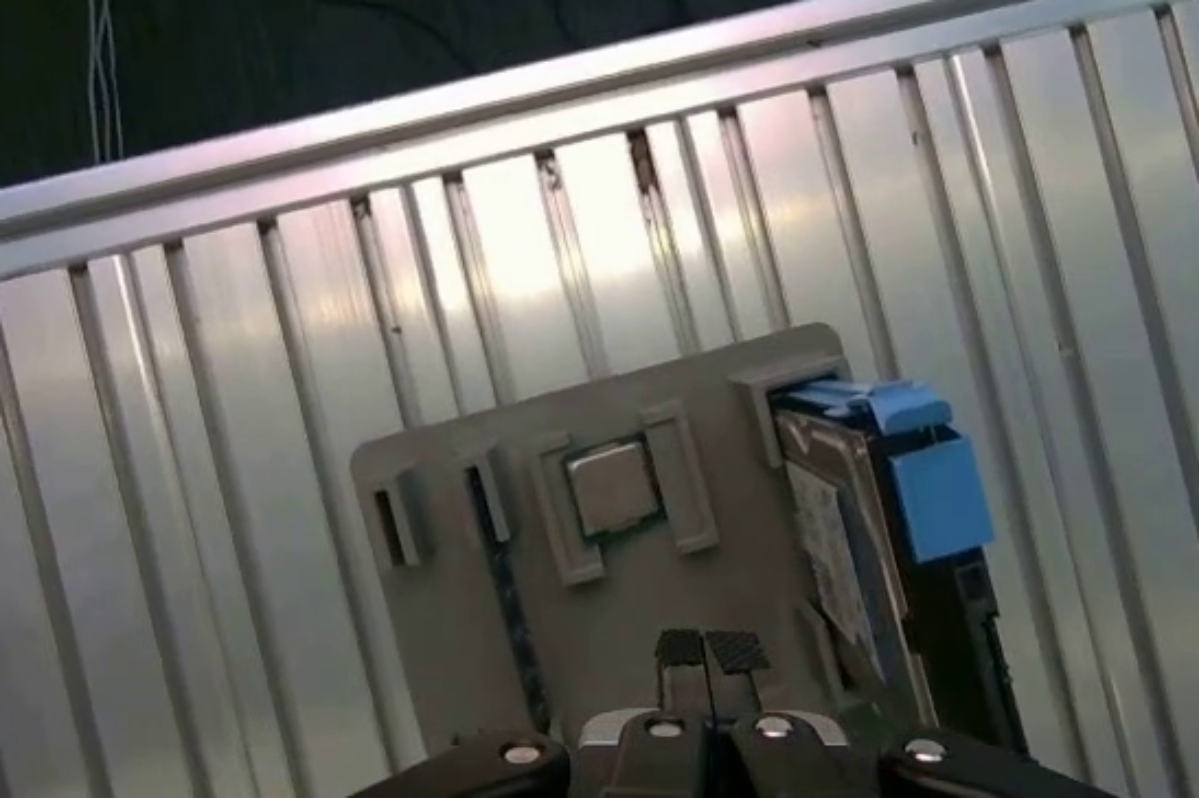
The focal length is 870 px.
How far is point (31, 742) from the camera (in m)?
0.351
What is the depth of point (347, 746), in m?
0.357
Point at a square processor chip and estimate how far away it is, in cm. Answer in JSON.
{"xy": [608, 487], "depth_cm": 34.7}
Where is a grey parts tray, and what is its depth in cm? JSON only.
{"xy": [446, 654], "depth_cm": 35.2}
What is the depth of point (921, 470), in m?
0.208
